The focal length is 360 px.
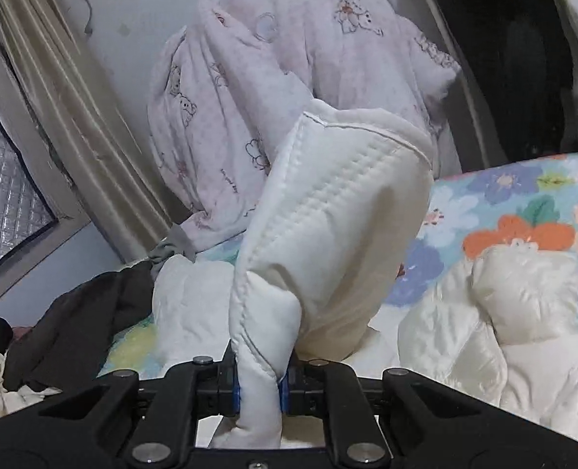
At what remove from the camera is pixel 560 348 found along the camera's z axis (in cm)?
18.2

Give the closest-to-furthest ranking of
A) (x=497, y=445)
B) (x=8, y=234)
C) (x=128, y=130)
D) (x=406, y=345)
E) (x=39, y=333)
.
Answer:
(x=497, y=445) → (x=406, y=345) → (x=39, y=333) → (x=8, y=234) → (x=128, y=130)

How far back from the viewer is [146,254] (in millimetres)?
1350

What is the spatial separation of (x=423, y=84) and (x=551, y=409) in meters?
0.732

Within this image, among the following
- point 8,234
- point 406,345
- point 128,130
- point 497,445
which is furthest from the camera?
point 128,130

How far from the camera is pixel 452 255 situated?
43.5cm

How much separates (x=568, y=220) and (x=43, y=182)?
1615 millimetres

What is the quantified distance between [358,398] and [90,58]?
1709mm

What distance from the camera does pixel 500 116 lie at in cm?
73.5

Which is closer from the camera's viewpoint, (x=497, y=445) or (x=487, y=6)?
(x=497, y=445)

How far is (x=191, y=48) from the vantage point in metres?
0.827

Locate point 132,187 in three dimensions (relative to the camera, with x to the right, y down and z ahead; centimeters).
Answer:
(-62.4, -19.9, 136.9)

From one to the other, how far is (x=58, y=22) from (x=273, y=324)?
169.9 centimetres

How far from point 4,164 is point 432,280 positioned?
1479mm

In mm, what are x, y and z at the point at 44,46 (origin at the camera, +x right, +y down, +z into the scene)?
(-943, -784, 1075)

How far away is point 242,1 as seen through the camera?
2.483ft

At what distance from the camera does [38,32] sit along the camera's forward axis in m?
1.044

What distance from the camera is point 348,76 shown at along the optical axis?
749 millimetres

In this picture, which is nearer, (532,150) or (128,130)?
(532,150)

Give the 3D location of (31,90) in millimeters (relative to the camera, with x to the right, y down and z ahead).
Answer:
(-971, -587, 1075)

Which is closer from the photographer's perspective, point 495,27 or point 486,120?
point 495,27

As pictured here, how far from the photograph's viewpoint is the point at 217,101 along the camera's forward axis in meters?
0.825

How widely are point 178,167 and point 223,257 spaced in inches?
17.95
